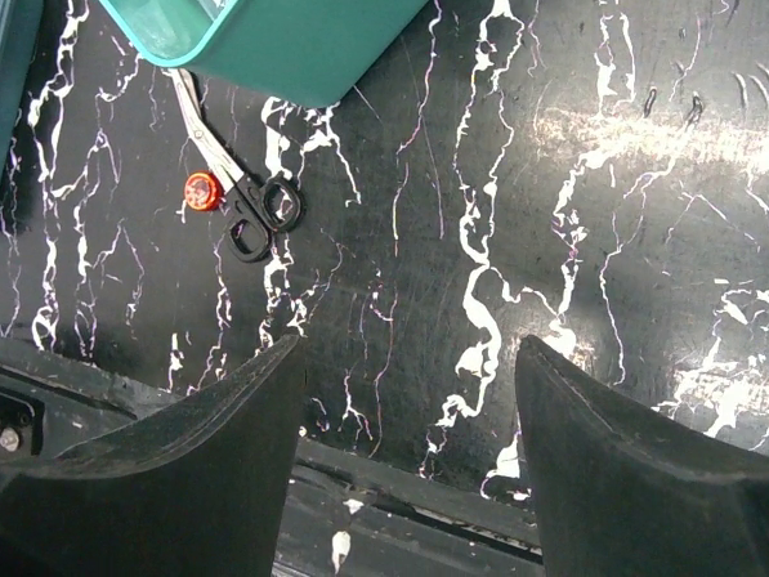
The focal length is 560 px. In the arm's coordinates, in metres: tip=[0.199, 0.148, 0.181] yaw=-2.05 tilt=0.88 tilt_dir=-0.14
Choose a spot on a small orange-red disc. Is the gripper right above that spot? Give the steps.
Small orange-red disc: pixel (200, 189)
Where the gripper would land: (523, 289)
Gap right in the picture ≈ -0.210 m
Gap up in the picture ≈ 0.062 m
Picture right, in the arm's axes = (cos(yaw), sin(yaw)) = (cos(-2.05), sin(-2.05)) = (-0.461, -0.887)
Picture up, in the arm's axes = (-sin(yaw), cos(yaw)) = (0.887, -0.461)
Move = gap right * picture right + gap up * picture up = -0.210 * (-0.461, -0.887) + 0.062 * (0.887, -0.461) = (0.152, 0.158) m
Target = tip + move = (0.199, 0.148) + (0.152, 0.158) = (0.351, 0.306) m
Length of the move = sqrt(0.152^2 + 0.158^2) = 0.219 m
Lined up (within 0.02 m)? 0.219 >= 0.02, so no
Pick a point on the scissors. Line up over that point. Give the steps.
Scissors: pixel (260, 219)
Where the gripper would land: (523, 289)
Gap right in the picture ≈ -0.168 m
Gap up in the picture ≈ 0.041 m
Picture right, in the arm's axes = (cos(yaw), sin(yaw)) = (cos(-2.05), sin(-2.05)) = (-0.461, -0.887)
Picture up, in the arm's axes = (-sin(yaw), cos(yaw)) = (0.887, -0.461)
Move = gap right * picture right + gap up * picture up = -0.168 * (-0.461, -0.887) + 0.041 * (0.887, -0.461) = (0.114, 0.130) m
Target = tip + move = (0.199, 0.148) + (0.114, 0.130) = (0.313, 0.278) m
Length of the move = sqrt(0.114^2 + 0.130^2) = 0.173 m
Lined up to begin with (within 0.02 m)? 0.173 >= 0.02, so no
